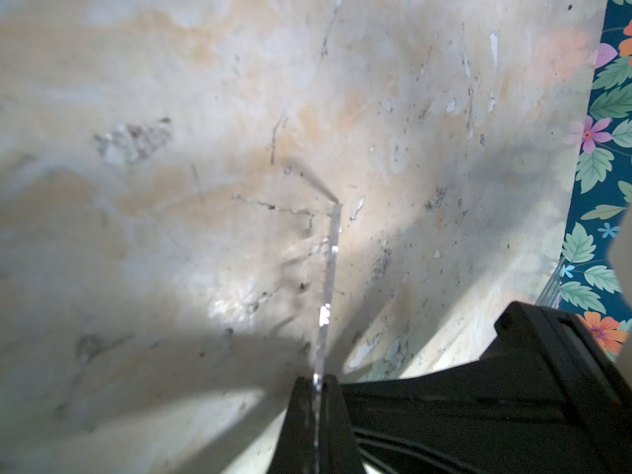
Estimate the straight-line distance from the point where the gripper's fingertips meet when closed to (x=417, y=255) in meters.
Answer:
0.076

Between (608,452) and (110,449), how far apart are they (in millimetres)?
129

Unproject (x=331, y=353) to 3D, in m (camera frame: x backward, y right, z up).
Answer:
(-0.103, 0.006, -0.042)

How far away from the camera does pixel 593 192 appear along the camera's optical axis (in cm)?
48.5

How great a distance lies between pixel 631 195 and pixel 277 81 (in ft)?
2.224

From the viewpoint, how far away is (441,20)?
0.115 meters

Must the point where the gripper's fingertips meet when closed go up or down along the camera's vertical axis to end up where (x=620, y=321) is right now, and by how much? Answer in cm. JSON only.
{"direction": "down", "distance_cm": 9.8}

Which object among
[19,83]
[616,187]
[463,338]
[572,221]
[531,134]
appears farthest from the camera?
[572,221]

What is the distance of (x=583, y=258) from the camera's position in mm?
515

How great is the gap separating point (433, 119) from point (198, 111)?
10.6 cm

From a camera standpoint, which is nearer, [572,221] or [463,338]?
[463,338]

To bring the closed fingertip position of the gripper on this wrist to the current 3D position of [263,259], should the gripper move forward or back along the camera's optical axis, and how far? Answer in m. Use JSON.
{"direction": "back", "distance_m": 0.018}

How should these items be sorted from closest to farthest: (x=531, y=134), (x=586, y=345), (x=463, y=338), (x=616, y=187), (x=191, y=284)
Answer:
(x=191, y=284), (x=586, y=345), (x=463, y=338), (x=531, y=134), (x=616, y=187)

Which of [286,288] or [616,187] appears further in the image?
[616,187]

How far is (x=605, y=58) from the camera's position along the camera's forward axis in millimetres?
434

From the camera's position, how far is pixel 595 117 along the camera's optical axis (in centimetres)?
46.1

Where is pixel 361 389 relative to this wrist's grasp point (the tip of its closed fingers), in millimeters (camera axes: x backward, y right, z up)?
(-1, 15, -1)

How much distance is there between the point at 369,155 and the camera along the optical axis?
9.9 cm

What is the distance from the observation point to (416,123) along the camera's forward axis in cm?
11.5

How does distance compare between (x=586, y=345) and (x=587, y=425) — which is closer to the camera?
(x=587, y=425)

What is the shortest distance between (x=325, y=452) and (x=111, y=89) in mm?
85

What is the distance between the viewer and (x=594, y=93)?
1.490 feet

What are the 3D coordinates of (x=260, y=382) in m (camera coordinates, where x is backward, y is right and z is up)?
(-0.083, -0.017, -0.043)

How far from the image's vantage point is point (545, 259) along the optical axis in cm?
38.6

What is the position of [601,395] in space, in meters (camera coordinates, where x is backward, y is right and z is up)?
(-0.083, 0.092, -0.048)

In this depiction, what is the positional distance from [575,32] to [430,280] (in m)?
0.323
